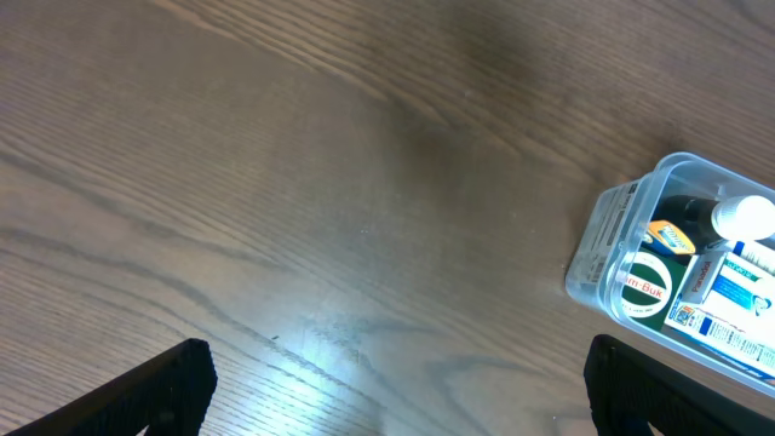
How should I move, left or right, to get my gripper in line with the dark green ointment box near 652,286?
Right

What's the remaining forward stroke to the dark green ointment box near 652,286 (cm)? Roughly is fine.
Approximately 20 cm

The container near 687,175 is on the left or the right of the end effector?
Right

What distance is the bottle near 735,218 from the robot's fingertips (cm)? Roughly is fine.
Approximately 29 cm

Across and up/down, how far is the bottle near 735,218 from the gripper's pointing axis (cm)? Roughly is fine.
23 cm to the right, 4 cm down

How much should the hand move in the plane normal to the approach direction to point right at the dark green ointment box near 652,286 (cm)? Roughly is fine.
22 cm to the right, 13 cm down

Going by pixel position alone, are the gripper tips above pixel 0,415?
Yes

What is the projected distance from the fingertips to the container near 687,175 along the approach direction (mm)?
Approximately 204 mm

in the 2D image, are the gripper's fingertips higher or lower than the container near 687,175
Lower

